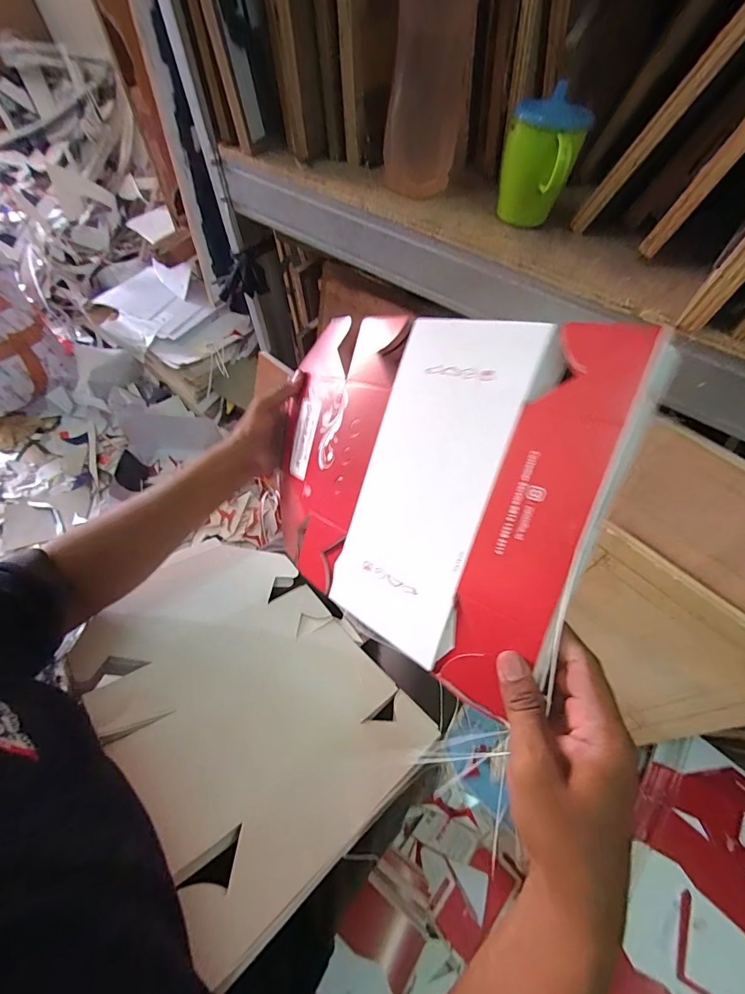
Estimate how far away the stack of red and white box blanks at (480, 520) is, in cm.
34.8
